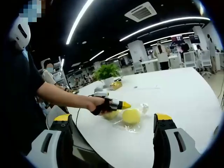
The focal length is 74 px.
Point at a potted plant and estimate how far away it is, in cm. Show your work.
Pixel: (106, 73)
Opposite edges: (100, 80), (115, 65)
Span in pixels = √((115 - 100)² + (80 - 65)²) = 21 px
Real span ≈ 29.0 cm
Distance = focal length · real span / span in pixels = 74 · 29.0 / 21 = 102.2 cm
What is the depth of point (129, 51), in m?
5.66
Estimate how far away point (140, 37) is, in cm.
456.4
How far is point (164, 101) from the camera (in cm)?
33.2
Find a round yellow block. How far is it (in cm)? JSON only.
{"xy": [132, 116], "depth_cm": 28.0}
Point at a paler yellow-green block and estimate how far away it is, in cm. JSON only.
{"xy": [110, 115], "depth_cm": 36.8}
